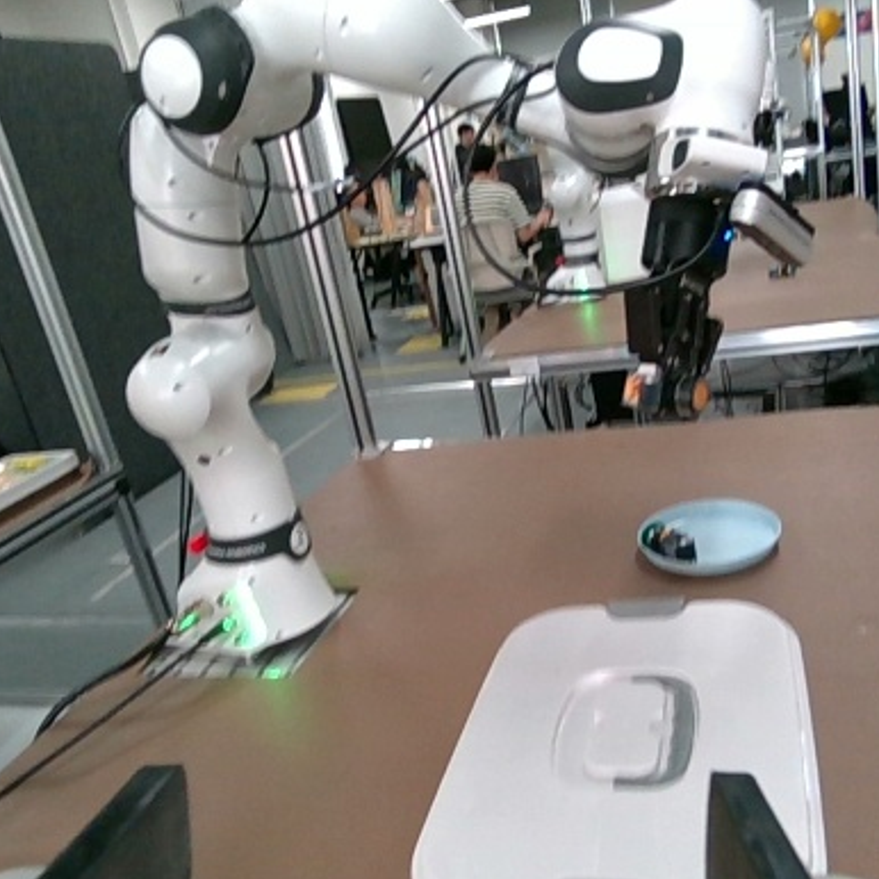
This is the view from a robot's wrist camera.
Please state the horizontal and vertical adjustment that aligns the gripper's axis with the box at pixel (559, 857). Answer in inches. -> It's 1.4 inches to the right and 7.0 inches down in the gripper's frame.
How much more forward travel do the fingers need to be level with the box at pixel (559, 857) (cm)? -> Roughly 27.6 centimeters ahead of the tips.
